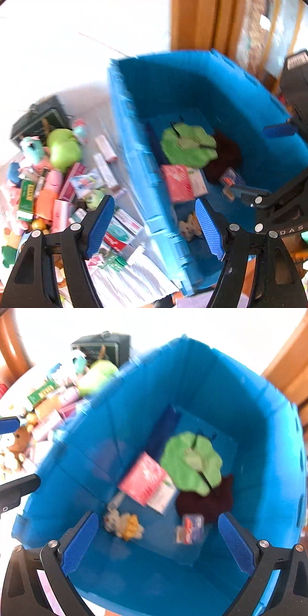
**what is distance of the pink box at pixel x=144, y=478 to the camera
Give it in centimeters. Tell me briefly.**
Somewhere near 38.0 centimeters.

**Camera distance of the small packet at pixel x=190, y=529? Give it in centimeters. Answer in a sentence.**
I'd estimate 37.1 centimeters.

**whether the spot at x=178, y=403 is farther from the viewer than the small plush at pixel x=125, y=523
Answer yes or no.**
Yes

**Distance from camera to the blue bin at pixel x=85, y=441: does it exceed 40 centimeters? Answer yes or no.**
No

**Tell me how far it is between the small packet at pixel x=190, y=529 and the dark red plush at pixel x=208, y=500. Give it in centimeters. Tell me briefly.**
Just about 10.7 centimeters.

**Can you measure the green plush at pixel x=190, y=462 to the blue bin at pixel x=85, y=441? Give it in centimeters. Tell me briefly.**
Estimated: 35.5 centimeters.

